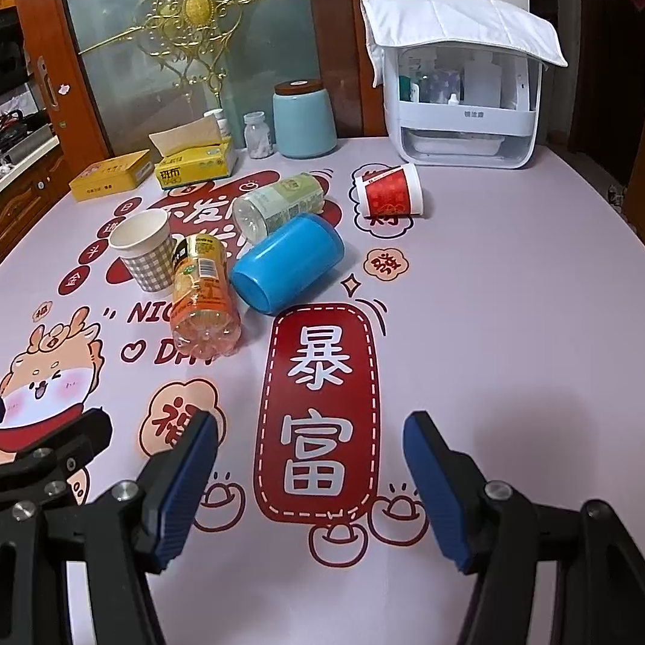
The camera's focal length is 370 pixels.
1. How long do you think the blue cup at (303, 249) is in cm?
11.4 cm
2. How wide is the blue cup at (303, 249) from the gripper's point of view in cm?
6.3 cm
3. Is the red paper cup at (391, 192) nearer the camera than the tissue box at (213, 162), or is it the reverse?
the red paper cup
